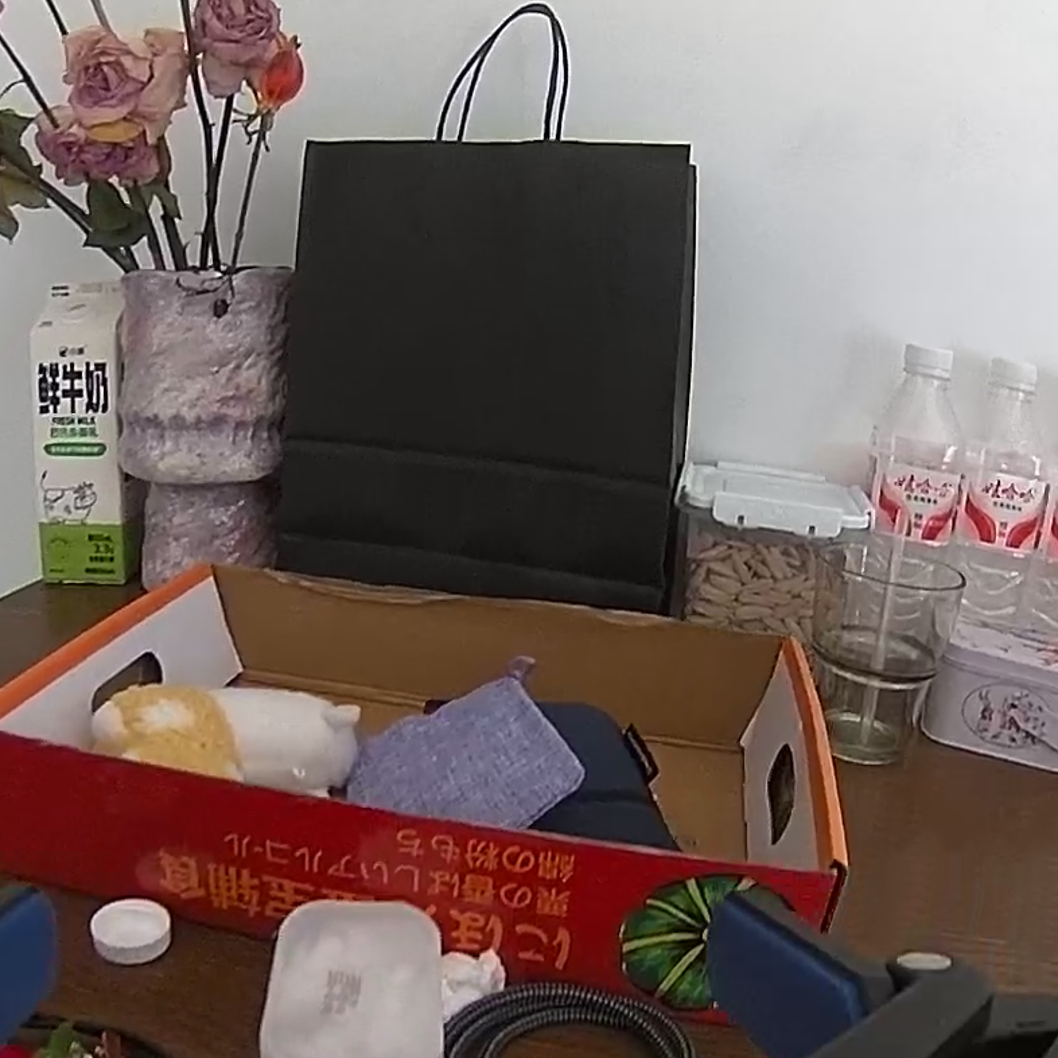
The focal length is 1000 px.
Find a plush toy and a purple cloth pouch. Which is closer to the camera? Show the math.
Plush toy: pixel (296, 742), depth ≈ 44.1 cm
Purple cloth pouch: pixel (483, 759), depth ≈ 39.9 cm
Compare the depths: 39.9 < 44.1
Closer: purple cloth pouch
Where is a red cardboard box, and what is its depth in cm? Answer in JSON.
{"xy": [722, 706], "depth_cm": 51.1}
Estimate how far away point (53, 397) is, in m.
0.709
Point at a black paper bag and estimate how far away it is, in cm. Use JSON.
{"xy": [490, 304], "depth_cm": 57.2}
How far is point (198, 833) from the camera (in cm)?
35.1
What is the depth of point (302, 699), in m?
0.457
